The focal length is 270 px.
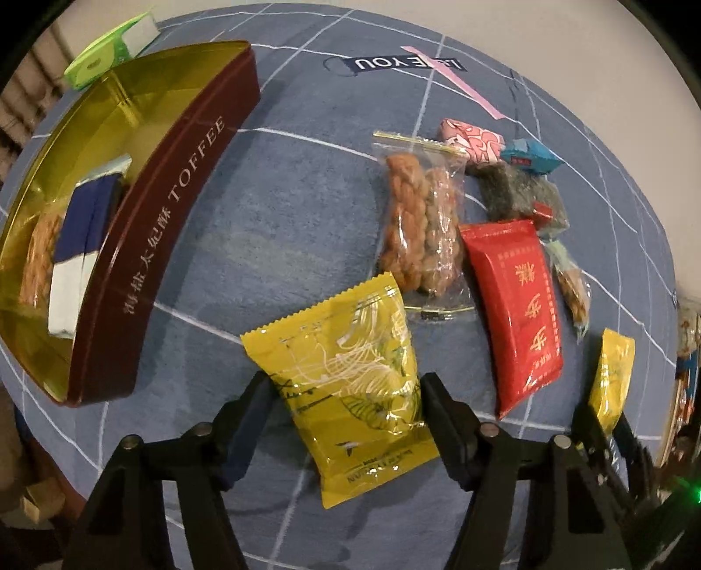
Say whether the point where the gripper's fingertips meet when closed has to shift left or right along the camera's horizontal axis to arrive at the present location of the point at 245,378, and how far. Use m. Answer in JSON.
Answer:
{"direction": "left", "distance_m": 0.049}

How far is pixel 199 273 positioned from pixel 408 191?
0.381ft

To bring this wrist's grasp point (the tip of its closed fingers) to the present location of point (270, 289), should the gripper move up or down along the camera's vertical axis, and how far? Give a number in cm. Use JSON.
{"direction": "up", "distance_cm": 4.1}

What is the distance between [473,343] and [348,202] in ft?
0.344

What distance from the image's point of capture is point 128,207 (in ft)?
0.269

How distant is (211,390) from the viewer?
11.8 centimetres

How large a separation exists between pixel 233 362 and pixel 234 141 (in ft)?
0.451

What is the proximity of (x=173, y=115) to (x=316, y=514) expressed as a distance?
0.949ft

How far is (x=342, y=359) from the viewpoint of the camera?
105 millimetres

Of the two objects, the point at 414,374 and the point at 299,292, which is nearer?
the point at 414,374

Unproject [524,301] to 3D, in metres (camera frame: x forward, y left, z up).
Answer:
(0.124, -0.098, 0.000)

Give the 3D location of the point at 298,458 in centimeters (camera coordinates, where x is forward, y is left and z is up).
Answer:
(11.7, 2.3, -7.8)

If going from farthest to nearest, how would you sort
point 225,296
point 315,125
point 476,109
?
point 476,109, point 315,125, point 225,296

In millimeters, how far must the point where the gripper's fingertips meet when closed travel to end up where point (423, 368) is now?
40

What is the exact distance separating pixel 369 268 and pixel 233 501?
0.148 metres

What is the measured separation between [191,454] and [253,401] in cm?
3.2

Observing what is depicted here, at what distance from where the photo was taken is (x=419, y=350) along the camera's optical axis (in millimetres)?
132

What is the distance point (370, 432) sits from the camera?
0.101m

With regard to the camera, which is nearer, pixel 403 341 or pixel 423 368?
pixel 403 341

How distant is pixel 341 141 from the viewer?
150mm

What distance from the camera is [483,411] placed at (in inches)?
5.13

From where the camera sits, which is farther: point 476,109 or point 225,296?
point 476,109

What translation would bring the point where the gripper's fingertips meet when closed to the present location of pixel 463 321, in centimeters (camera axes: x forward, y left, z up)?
(0.7, -6.5, 2.4)

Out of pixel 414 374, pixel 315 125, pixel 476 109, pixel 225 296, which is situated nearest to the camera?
pixel 414 374

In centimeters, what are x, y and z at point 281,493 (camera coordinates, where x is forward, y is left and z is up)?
(11.2, 3.4, -9.9)

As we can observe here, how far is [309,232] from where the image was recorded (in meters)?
0.137

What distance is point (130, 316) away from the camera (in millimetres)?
104
